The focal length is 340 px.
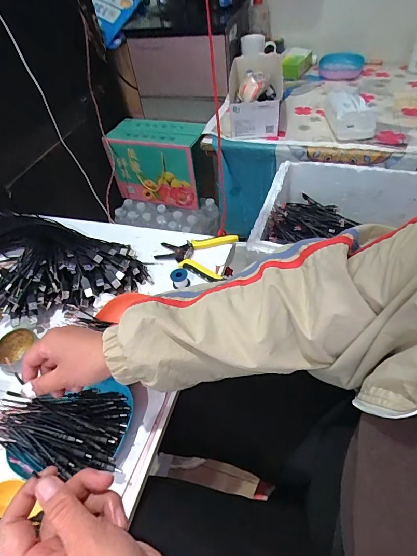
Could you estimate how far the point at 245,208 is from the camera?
0.99m

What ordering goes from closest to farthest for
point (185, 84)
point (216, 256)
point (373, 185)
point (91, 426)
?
point (91, 426) < point (216, 256) < point (373, 185) < point (185, 84)

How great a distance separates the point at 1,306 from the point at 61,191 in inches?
22.06

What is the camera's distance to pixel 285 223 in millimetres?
695

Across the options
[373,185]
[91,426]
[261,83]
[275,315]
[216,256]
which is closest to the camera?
[275,315]

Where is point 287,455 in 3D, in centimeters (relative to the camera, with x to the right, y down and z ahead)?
(10.7, 23.9, 45.3)

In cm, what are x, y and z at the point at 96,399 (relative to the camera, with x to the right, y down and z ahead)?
(-14.7, 15.9, 44.0)

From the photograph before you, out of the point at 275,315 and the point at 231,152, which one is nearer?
the point at 275,315

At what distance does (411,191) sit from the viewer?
2.589ft

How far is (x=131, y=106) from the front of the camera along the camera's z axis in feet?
3.79

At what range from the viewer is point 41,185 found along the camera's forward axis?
0.97 metres

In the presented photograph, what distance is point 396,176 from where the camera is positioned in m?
0.78

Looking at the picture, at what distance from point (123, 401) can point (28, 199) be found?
78.0 cm

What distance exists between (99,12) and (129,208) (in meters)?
0.61

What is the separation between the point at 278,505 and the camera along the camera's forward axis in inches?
17.93

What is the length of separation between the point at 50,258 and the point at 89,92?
69.9cm

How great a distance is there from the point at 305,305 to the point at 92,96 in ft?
3.33

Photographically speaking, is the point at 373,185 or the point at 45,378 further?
the point at 373,185

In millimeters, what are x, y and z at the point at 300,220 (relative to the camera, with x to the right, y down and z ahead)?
(192, -121, 699)

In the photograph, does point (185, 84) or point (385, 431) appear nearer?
point (385, 431)

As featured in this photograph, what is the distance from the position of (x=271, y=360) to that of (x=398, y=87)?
1067 millimetres

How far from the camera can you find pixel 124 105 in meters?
1.15

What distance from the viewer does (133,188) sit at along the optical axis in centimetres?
120.4
